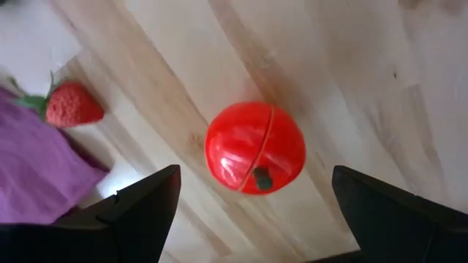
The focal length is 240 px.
Input: In the eye-in-hand camera, how far vertically is the strawberry located at (74, 106) from the gripper's approach line?
Output: 1.7 centimetres up
Input: Side of the strawberry located at (74, 106) with respect to the end effector: left or right?
Output: left
Input: Camera distance of the strawberry located at (74, 106)?
Output: 16.5 centimetres
Input: how far from the red tomato located at (255, 147) are the gripper tips right now
Output: 2.6 centimetres
